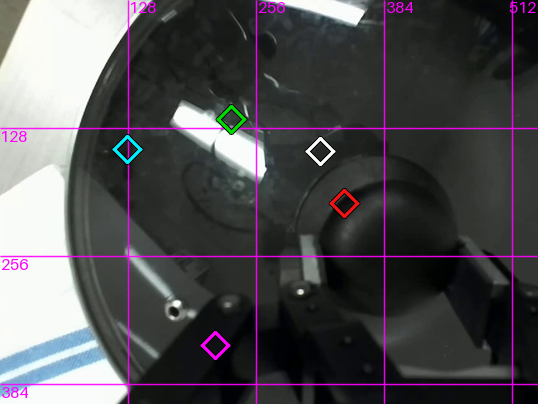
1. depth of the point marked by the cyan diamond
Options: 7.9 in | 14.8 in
7.9 in
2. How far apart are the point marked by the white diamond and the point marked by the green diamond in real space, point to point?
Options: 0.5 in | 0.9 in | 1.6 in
1.6 in
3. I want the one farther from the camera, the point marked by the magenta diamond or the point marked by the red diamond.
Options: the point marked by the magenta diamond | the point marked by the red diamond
the point marked by the red diamond
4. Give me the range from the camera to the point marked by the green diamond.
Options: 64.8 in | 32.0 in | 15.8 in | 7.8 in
7.8 in
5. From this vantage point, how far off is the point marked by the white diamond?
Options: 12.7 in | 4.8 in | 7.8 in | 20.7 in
7.8 in
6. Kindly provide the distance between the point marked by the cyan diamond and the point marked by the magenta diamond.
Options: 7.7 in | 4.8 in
4.8 in
